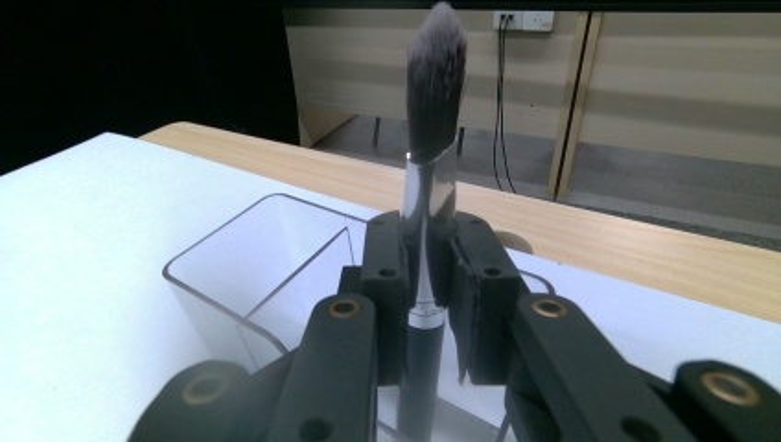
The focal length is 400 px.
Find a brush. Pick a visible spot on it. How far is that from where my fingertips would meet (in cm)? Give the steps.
Where the fingertips would meet: at (421, 250), depth: about 11.2 cm
Brush: at (437, 50), depth: about 7.4 cm
Forward = object depth - fingertip depth = 7.4 - 11.2 = -3.8 cm
Right of the fingertips: about 0.0 cm
Down from the fingertips: about -4.0 cm
Total distance = sqrt(forward^2 + right^2 + down^2) = sqrt((-3.8)^2 + 0.0^2 + (-4.0)^2) = 5.5 cm
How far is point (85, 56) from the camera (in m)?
1.08
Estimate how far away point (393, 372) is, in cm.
8.1
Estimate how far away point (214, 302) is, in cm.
13.3
